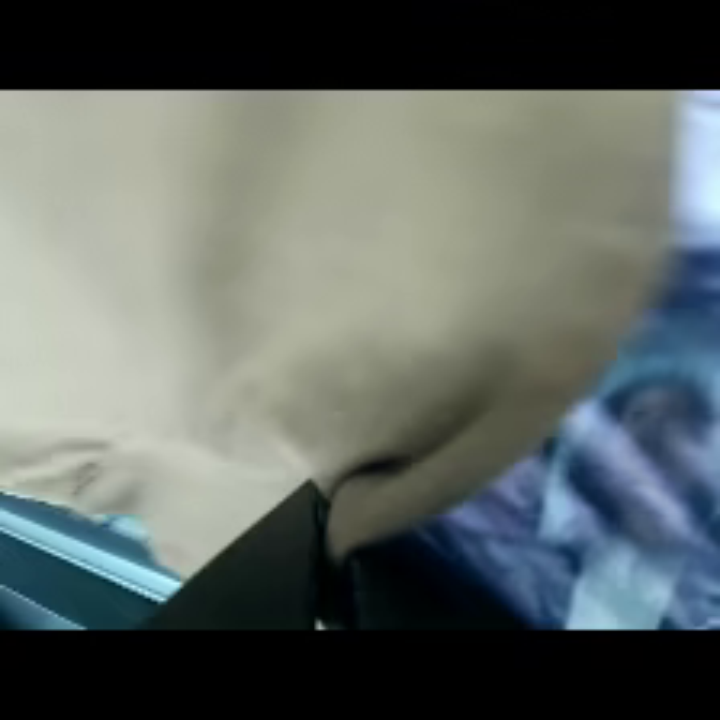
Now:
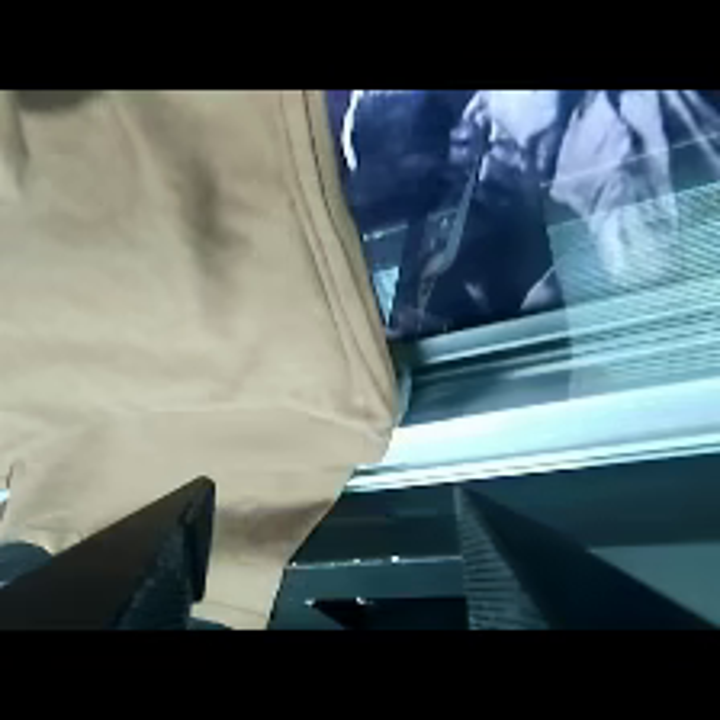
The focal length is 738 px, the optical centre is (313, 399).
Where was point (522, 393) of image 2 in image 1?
out of view
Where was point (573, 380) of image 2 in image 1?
out of view
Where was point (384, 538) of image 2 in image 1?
out of view
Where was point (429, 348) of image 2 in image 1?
out of view
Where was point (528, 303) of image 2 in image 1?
out of view
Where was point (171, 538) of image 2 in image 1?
on the gripper
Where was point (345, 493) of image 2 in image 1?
out of view
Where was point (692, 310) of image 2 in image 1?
out of view
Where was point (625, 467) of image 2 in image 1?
out of view
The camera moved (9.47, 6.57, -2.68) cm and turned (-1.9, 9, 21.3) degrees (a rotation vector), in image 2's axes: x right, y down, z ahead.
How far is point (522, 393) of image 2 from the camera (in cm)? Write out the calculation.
In image 1: out of view, so can't triangulate
Estimated depth ≈ 28.0 cm
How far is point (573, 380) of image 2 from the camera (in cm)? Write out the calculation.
In image 1: out of view, so can't triangulate
Estimated depth ≈ 27.1 cm
